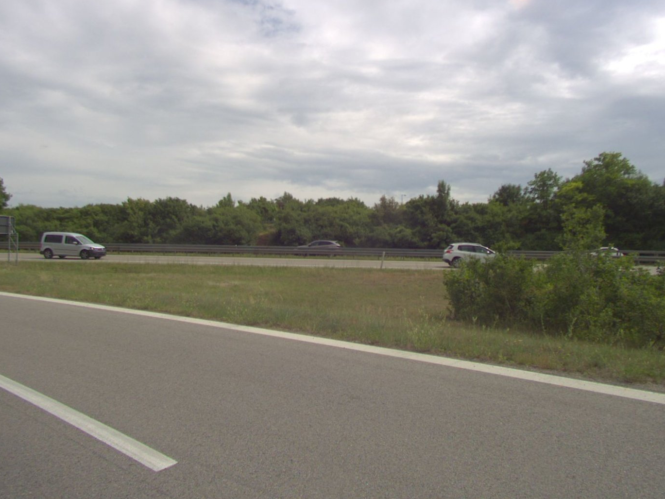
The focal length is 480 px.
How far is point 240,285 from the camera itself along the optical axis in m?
19.4

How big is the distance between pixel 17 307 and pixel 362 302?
1102 cm

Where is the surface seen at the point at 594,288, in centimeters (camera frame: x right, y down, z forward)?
(644, 94, 1233)

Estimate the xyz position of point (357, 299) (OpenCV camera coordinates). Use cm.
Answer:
(96, 185, 1892)

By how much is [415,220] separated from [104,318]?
53790mm

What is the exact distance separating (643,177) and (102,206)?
70.9 meters

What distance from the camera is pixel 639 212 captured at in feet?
183

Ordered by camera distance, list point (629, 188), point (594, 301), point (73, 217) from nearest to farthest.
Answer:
point (594, 301), point (629, 188), point (73, 217)

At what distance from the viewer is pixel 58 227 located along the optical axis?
6084 cm

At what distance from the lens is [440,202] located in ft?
200

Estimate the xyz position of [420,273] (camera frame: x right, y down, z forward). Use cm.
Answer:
(469, 123, 2637)

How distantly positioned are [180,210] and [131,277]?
42.0 metres

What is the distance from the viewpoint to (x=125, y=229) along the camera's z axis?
62655 millimetres

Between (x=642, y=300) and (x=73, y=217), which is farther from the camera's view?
(x=73, y=217)

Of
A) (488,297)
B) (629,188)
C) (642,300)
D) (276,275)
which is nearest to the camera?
(642,300)

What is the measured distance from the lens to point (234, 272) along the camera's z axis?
84.4 feet

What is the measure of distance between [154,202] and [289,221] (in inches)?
728

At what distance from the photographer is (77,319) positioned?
29.5 feet

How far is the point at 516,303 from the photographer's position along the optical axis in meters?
13.6

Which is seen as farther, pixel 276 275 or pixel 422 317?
pixel 276 275

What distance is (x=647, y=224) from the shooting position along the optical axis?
55224mm

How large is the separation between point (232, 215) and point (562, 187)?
136 ft

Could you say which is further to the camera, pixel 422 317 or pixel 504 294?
pixel 422 317
